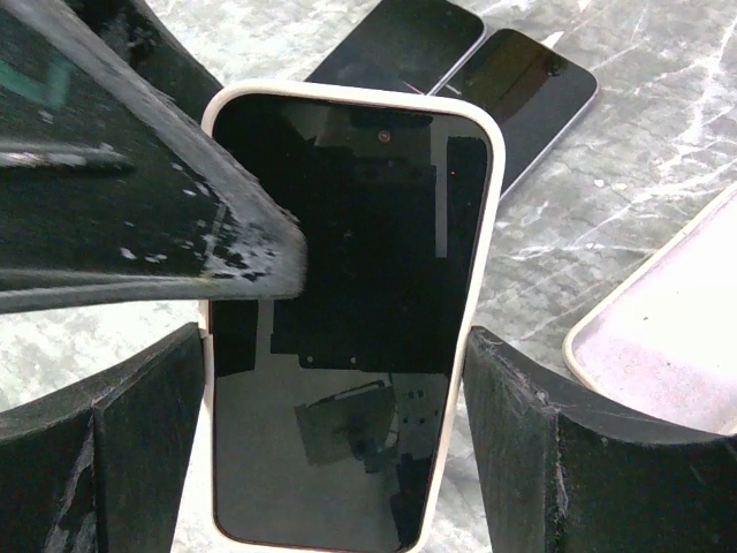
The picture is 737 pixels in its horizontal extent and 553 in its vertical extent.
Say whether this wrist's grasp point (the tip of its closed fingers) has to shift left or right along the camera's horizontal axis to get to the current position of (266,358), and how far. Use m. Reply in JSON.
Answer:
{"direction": "left", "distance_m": 0.020}

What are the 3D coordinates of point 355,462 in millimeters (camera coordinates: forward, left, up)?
(153, 4, -57)

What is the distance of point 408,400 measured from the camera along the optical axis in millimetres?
145

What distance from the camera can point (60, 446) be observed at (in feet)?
0.23

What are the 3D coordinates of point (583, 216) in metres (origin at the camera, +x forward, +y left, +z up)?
(0.262, -0.112, 0.031)

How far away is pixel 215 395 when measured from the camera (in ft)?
0.47

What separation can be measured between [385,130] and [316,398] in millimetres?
77

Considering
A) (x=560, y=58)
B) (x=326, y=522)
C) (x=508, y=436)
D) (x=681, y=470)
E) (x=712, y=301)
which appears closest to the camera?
(x=681, y=470)

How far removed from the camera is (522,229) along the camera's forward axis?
26.5cm

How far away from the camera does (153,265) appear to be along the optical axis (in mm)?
88

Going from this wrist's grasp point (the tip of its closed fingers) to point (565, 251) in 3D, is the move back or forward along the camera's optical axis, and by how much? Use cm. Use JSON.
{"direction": "forward", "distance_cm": 10.9}

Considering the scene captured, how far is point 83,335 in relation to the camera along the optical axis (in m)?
0.29

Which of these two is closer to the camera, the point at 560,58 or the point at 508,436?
the point at 508,436

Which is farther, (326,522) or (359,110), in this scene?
(326,522)

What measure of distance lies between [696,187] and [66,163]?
0.28 meters

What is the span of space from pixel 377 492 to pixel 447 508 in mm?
94

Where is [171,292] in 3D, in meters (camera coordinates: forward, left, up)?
(0.090, 0.036, -0.003)

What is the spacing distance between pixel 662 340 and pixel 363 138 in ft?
0.63

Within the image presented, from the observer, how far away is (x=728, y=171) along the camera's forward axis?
0.837 ft

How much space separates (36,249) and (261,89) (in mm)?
59

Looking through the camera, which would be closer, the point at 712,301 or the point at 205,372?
the point at 205,372

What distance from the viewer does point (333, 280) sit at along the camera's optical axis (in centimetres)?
13.1

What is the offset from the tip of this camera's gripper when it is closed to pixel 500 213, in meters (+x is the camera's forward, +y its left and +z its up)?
(0.121, -0.080, 0.052)

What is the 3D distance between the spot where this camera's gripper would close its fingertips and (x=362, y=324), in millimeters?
16

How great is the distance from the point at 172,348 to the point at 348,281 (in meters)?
0.05

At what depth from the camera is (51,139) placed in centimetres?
7.8

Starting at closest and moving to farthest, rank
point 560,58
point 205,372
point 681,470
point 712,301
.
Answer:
point 681,470
point 205,372
point 712,301
point 560,58
